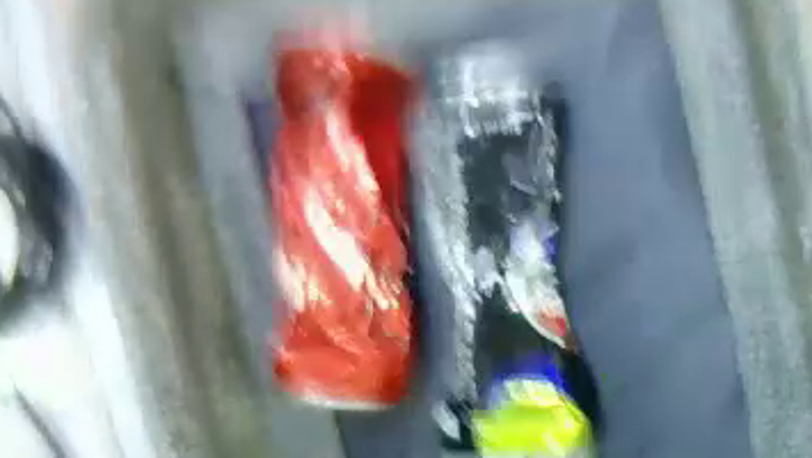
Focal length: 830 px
Before I do anything, I need to know how wide the crushed red can at (x=337, y=163) is.
[A] 5 cm
[B] 9 cm
A
How long is the crushed red can at (x=337, y=163)?
[A] 21 cm
[B] 7 cm
[C] 4 cm
[D] 12 cm
D
please estimate depth for the crushed red can at (x=337, y=163)
[A] 54 cm
[B] 108 cm
[C] 27 cm
C
